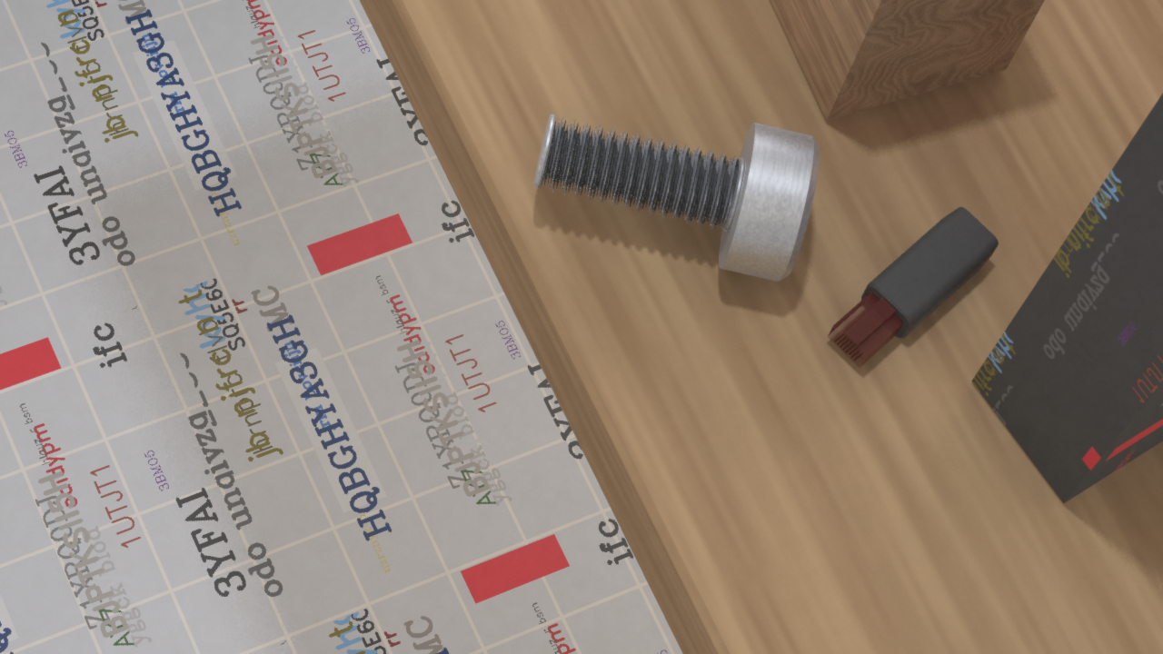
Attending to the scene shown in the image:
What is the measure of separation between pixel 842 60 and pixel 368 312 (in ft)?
3.001

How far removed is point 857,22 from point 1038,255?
0.083m

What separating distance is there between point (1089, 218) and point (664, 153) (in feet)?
0.402

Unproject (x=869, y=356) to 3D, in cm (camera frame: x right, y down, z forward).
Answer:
(7.3, 0.8, 73.4)

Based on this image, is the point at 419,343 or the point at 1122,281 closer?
the point at 1122,281

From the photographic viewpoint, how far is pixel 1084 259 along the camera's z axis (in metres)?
0.664

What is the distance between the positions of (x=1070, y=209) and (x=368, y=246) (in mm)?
923

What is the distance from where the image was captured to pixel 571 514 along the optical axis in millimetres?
1603

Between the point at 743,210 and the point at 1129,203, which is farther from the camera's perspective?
the point at 743,210

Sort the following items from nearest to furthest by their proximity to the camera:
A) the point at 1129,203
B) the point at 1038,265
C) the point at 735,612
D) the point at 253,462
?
the point at 1129,203
the point at 735,612
the point at 1038,265
the point at 253,462

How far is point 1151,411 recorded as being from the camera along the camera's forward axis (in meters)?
0.687

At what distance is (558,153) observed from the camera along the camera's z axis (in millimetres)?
722

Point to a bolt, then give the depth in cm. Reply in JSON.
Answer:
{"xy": [700, 186], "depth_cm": 72.4}

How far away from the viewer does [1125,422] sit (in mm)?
683

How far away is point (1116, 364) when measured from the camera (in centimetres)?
67.4

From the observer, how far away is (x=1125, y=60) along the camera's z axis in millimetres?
789

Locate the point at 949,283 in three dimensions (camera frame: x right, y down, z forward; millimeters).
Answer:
(94, -11, 739)

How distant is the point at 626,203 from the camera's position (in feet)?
2.409
